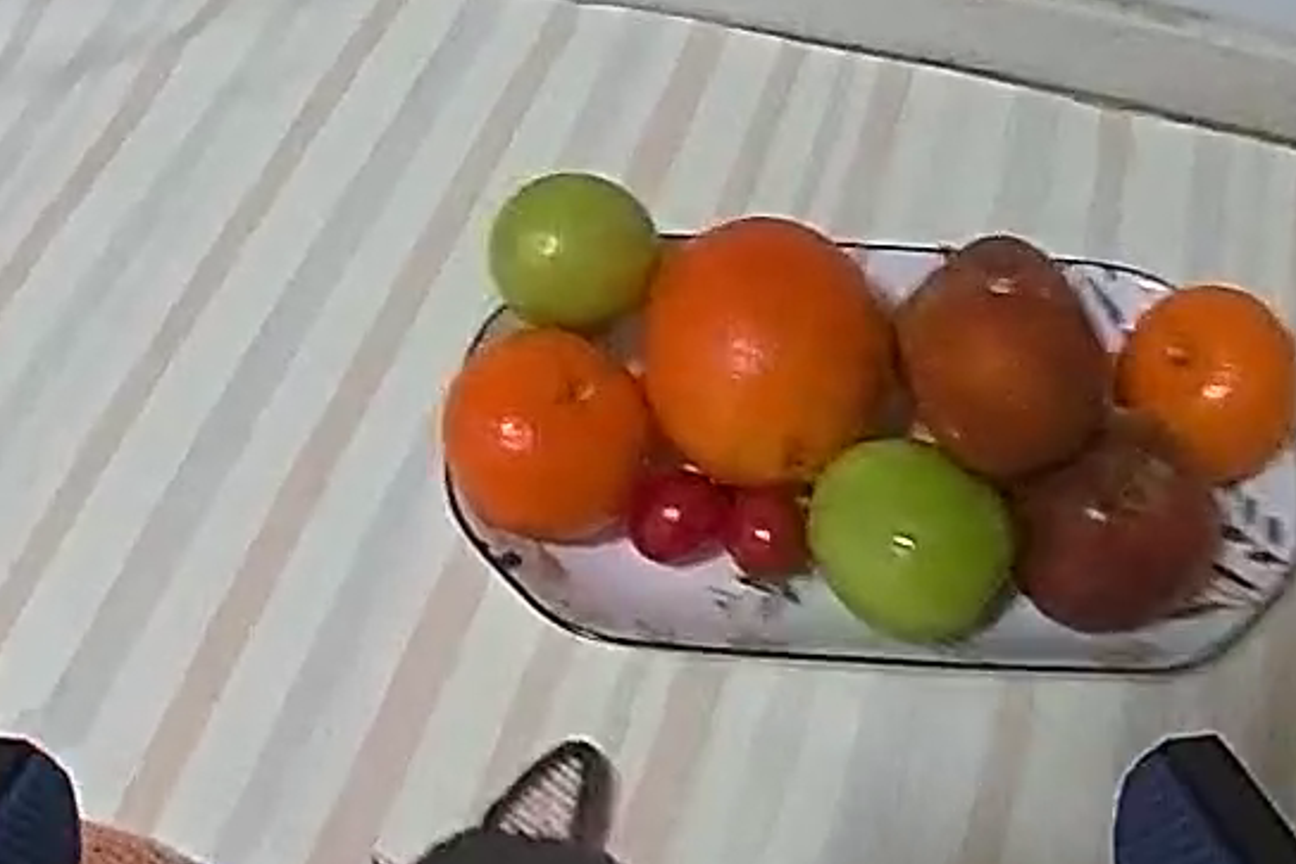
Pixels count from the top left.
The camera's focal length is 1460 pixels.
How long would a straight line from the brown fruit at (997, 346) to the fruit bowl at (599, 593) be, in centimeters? 14.1
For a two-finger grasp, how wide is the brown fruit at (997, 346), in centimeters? 5.4
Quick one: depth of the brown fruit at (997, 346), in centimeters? 37.7
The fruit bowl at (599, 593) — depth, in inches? 17.1
